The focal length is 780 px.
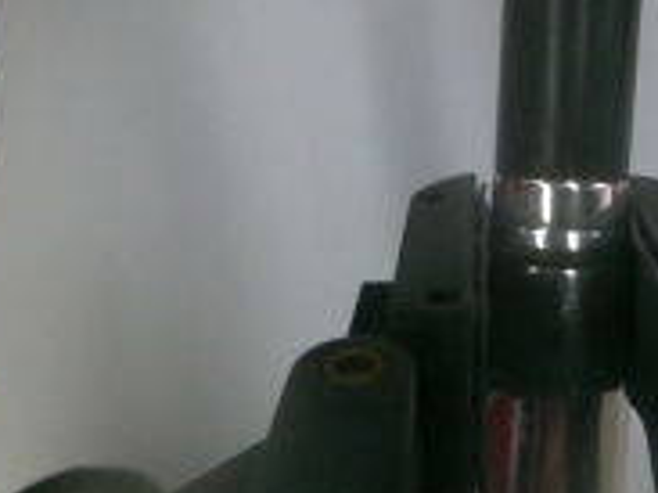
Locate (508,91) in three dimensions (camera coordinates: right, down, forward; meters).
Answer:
(0.019, -0.016, 0.079)

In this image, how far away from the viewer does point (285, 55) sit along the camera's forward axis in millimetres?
217

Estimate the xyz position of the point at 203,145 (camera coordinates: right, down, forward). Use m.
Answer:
(-0.032, -0.027, 0.215)

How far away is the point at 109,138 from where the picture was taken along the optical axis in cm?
22.1

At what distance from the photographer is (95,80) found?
0.746ft

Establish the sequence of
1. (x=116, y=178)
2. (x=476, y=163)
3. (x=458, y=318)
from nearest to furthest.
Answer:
(x=458, y=318), (x=476, y=163), (x=116, y=178)

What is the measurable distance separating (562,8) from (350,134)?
134mm

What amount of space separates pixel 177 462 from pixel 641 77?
149 millimetres

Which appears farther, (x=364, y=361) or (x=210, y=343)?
(x=210, y=343)

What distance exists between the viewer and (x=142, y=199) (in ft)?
0.704

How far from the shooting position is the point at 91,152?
0.726 ft

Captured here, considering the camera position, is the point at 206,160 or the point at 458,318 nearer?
the point at 458,318

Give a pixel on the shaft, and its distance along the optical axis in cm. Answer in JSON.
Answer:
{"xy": [566, 286], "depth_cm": 7.9}

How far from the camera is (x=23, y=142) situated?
0.744 feet

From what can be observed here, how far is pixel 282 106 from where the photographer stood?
8.39 inches

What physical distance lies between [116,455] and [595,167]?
0.501ft

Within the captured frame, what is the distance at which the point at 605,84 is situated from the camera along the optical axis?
7.5cm

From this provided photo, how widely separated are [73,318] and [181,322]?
0.090ft
